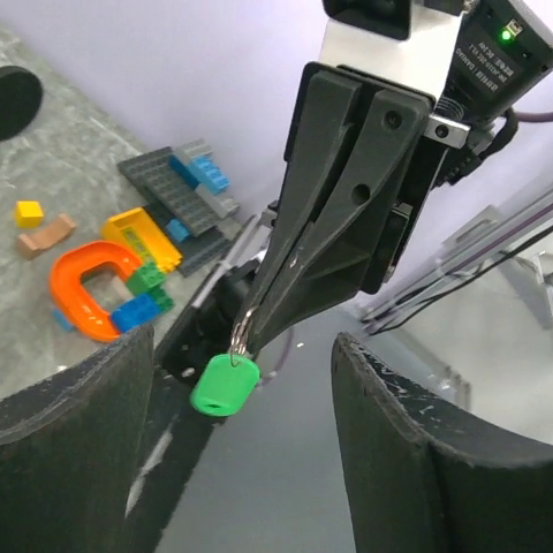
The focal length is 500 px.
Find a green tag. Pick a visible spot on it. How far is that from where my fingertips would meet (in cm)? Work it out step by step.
Where the fingertips would meet: at (242, 338), depth ~ 14.9 cm
Green tag: at (228, 383), depth ~ 21.2 cm
Ahead = object depth - fingertip depth = 21.2 - 14.9 = 6.3 cm
Right of the fingertips ~ -0.8 cm
Down from the fingertips ~ 2.7 cm
Total distance = sqrt(ahead**2 + right**2 + down**2) = sqrt(6.3**2 + (-0.8)**2 + 2.7**2) = 6.9 cm
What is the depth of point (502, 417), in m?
1.239
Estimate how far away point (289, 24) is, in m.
0.710
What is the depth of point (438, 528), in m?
0.059
